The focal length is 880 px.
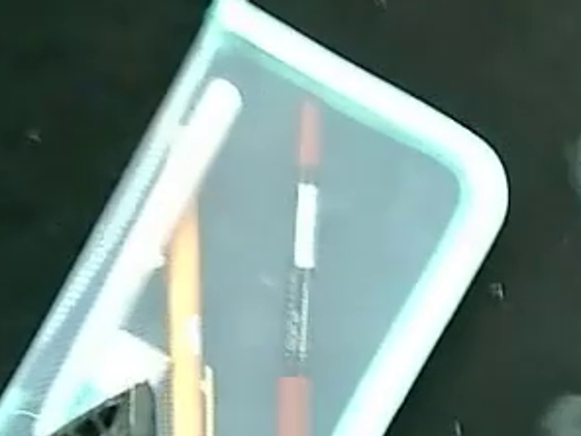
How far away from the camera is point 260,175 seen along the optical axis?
383 mm

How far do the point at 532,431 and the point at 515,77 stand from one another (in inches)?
5.77

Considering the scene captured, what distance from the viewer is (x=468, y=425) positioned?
0.332 m

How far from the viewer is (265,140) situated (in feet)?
1.272

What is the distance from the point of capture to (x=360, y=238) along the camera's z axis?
367mm

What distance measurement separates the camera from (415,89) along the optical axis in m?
0.387

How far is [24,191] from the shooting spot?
38.6 centimetres

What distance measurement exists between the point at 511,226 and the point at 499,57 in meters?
0.075

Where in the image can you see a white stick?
(193, 140)

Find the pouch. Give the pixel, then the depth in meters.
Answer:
(419,258), 0.359 meters

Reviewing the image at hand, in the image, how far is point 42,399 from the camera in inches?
14.21

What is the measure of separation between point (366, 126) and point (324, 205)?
3.8 centimetres

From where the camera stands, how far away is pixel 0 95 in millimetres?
391

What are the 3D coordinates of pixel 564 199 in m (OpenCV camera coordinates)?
(0.108, -0.007, 0.357)

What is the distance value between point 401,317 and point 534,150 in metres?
0.087

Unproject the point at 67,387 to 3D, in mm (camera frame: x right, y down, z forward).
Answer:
(-93, 71, 362)

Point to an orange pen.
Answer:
(183,354)
